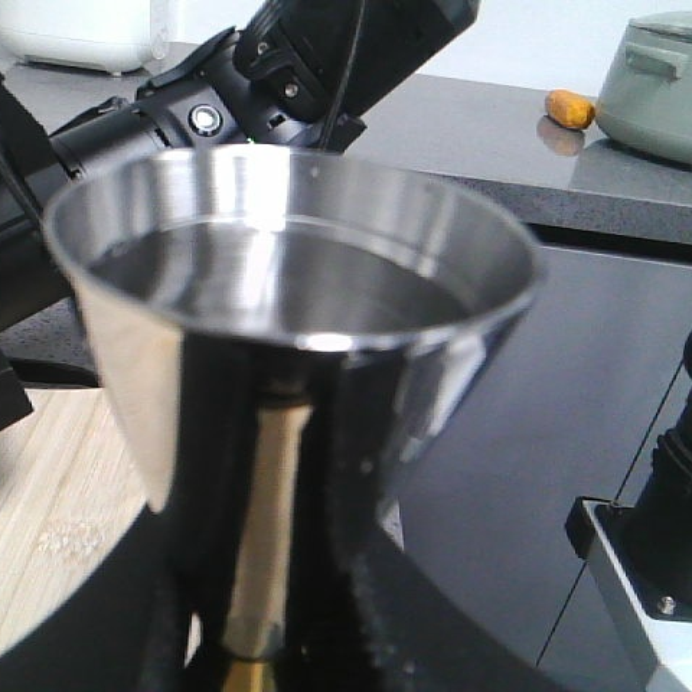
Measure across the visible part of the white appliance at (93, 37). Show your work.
Real size ≈ 21.4 cm
Edges: (0, 37), (167, 37)
Size in pixels = 167 - 0 = 167 px
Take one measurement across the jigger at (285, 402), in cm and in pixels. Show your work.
Real size ≈ 4.1 cm
Edges: (133, 455), (510, 325)
Size in pixels = √((510 - 133)² + (455 - 325)²) = 399 px
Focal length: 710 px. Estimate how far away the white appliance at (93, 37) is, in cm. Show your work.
Distance from the camera = focal length · real size / size in pixels = 710 · 21.4 / 167 = 91.0 cm
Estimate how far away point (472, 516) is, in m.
0.88
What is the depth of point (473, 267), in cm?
10.0
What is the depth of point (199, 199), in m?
0.11
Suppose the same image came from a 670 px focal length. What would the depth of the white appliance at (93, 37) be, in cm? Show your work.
Distance from the camera = focal length · real size / size in pixels = 670 · 21.4 / 167 = 85.9 cm
